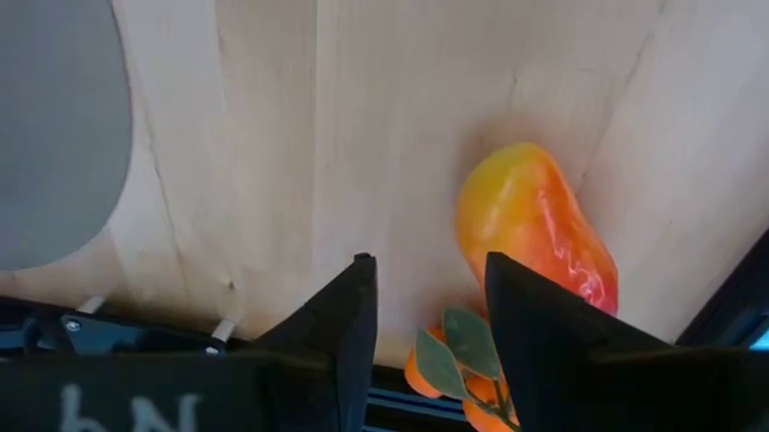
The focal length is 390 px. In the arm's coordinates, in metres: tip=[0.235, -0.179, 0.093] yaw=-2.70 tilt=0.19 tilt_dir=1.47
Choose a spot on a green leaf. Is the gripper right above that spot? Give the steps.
Green leaf: at (436, 361)
Where the gripper would land: (423, 148)
Offset right in the image ~ 0.015 m
Offset up in the image ~ -0.119 m
Image right, in the arm's axes = (cos(yaw), sin(yaw)) = (cos(-2.70), sin(-2.70)) = (-0.904, -0.427)
Image up, in the arm's axes = (-sin(yaw), cos(yaw)) = (0.427, -0.904)
Move = offset right * image right + offset up * image up = 0.015 * (-0.904, -0.427) + (-0.119) * (0.427, -0.904) = (-0.064, 0.101) m
Goal = tip + move = (0.235, -0.179) + (-0.064, 0.101) = (0.171, -0.078) m
Length of the move = sqrt((-0.064)**2 + 0.101**2) = 0.120 m
Lined up (within 0.02 m)? 0.120 >= 0.02, so no
